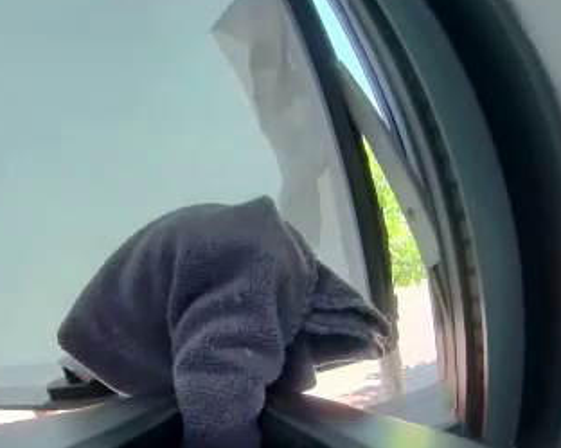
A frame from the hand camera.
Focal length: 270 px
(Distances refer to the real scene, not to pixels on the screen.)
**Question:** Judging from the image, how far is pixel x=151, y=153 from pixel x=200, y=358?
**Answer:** roughly 28.8 cm

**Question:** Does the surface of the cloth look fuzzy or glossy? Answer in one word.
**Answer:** Fuzzy

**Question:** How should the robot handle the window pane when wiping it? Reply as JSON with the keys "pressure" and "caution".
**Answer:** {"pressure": "light and even", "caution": "avoid knocking the glass with the hard parts of the gripper"}

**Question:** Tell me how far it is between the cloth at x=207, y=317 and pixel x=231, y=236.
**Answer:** roughly 2.8 cm

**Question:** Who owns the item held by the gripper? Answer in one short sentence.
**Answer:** The photo can't show who owns it.

